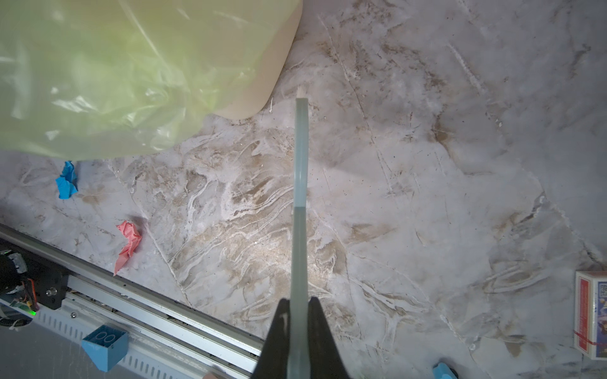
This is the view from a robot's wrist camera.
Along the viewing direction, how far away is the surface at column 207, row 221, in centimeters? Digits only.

31.4

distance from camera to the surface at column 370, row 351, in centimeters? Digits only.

29.2

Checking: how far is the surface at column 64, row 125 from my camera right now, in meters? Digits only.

0.081

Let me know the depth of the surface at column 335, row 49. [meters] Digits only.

0.268

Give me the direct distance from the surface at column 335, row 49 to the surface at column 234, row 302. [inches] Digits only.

14.1

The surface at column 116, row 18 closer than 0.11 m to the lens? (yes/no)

Yes.

